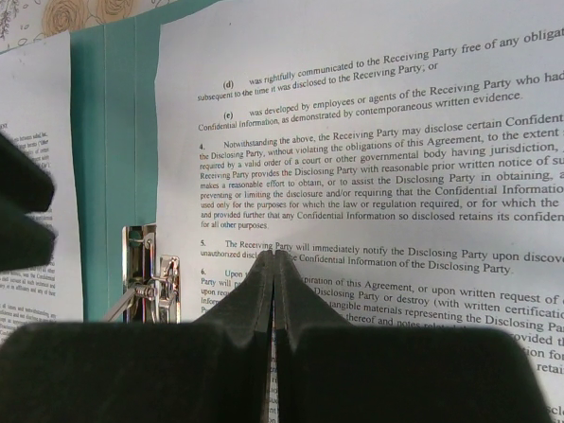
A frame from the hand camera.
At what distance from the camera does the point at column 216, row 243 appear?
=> 0.166m.
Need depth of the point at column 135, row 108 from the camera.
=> 0.188m.
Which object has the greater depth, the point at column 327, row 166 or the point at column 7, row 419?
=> The point at column 327, row 166.
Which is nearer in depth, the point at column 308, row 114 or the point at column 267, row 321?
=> The point at column 267, row 321.
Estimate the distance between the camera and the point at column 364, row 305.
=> 0.139m.
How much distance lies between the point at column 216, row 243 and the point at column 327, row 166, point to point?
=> 0.061m.
